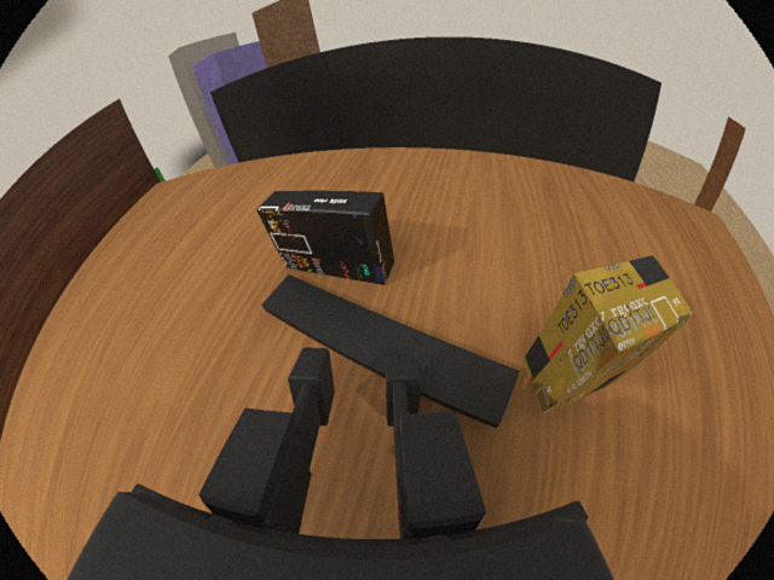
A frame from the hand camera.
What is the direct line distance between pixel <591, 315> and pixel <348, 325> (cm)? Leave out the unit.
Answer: 10.8
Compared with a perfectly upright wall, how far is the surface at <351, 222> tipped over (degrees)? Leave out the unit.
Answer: 0
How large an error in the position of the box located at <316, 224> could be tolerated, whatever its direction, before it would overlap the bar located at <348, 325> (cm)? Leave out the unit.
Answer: 0.9
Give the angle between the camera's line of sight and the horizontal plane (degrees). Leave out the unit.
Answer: 51
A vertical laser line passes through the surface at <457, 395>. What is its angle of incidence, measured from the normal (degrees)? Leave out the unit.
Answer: 0
